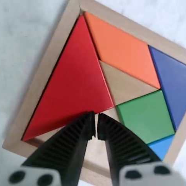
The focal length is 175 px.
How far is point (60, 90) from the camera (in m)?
0.123
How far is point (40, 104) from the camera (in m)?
0.123
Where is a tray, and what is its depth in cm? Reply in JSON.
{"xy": [48, 66], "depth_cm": 12.3}
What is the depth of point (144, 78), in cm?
12.6
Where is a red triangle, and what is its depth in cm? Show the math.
Position in the image: (73, 85)
Edge pixels: (50, 77), (113, 106)
Apparent size = √((113 - 50)² + (106 - 77)²) = 69 px
Physical size ≈ 4.9 cm
Distance = focal length · physical size / apparent size = 175 · 4.9 / 69 = 12.4 cm
